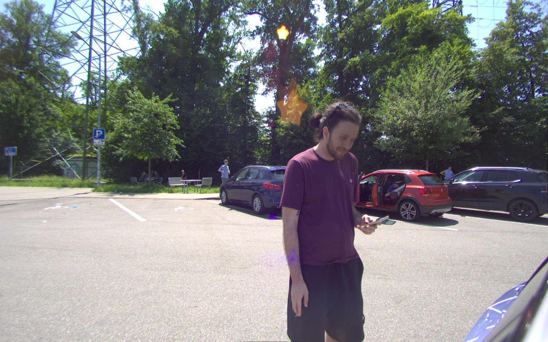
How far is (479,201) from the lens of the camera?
30.3 feet

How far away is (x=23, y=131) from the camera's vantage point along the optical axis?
2667cm

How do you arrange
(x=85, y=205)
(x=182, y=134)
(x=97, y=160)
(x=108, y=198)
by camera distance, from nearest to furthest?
1. (x=85, y=205)
2. (x=108, y=198)
3. (x=182, y=134)
4. (x=97, y=160)

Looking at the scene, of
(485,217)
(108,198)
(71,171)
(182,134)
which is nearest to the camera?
(485,217)

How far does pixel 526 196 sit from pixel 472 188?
4.39 ft

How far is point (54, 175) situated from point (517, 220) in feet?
164

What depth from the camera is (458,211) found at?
9780 millimetres

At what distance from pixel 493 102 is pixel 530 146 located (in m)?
3.89

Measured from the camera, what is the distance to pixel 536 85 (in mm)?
22465

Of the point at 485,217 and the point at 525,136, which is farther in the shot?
the point at 525,136

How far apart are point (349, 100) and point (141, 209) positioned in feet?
33.4

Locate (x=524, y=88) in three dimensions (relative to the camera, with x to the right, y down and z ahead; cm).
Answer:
(2081, -627, 2322)

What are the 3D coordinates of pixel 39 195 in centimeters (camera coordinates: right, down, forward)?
(-1177, 135, 1443)

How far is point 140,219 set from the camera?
26.3ft

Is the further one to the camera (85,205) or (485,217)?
(85,205)

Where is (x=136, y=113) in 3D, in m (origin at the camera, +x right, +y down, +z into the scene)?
(-8.90, -3.52, 18.90)

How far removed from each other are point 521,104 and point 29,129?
41.5m

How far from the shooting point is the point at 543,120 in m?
19.3

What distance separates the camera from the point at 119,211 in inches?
369

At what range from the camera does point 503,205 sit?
876cm

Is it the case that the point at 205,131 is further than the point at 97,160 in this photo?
No

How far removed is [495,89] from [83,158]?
130ft

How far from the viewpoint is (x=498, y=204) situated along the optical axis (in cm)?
887
